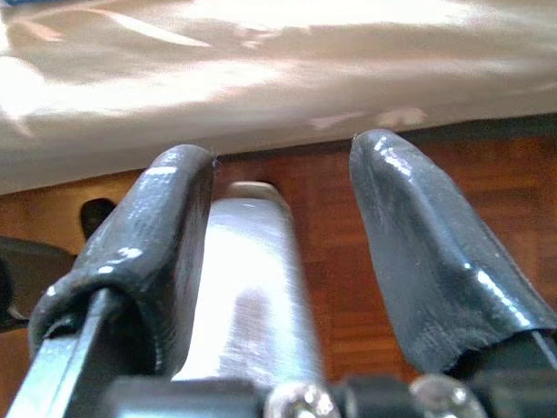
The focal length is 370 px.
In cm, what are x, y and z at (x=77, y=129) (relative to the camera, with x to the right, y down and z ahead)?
(-13.5, -5.3, 23.8)

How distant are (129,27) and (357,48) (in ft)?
0.429

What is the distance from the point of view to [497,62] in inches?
8.98

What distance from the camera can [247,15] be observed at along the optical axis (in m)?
0.199

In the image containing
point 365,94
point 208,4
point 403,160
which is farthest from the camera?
point 365,94

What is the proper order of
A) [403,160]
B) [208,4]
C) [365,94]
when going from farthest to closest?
[365,94]
[208,4]
[403,160]

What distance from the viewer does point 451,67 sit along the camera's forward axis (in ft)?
0.754

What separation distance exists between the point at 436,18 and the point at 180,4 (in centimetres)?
14.3

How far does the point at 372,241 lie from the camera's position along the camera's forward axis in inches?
3.26

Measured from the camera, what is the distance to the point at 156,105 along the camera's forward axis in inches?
9.00

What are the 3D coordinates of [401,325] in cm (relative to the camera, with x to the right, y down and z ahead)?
(2.4, 2.3, 7.1)

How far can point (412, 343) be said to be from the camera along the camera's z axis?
0.221ft

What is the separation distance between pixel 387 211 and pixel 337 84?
178 mm

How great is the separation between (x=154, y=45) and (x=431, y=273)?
203mm

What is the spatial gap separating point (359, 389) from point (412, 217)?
30mm

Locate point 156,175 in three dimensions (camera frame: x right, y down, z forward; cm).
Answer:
(-2.3, -0.6, 6.9)

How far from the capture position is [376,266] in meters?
0.083

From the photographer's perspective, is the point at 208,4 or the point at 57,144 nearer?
the point at 208,4

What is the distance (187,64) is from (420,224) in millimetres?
189

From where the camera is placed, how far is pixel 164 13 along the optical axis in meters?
0.194

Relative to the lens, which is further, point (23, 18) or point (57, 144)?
point (57, 144)

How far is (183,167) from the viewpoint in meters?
0.073
